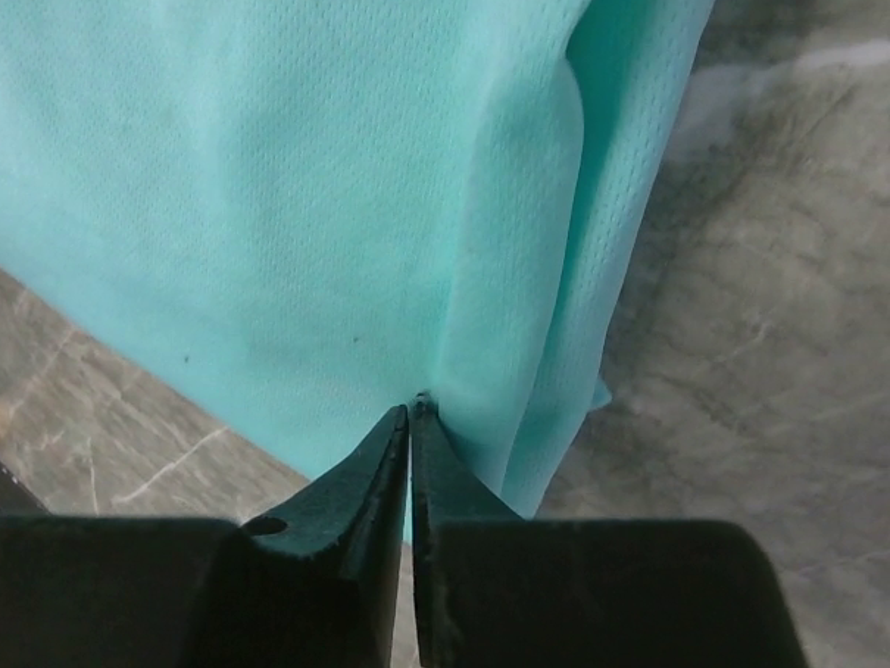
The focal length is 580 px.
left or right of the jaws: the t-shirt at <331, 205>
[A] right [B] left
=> [B] left
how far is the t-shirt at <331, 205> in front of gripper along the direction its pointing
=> 1.8 cm.
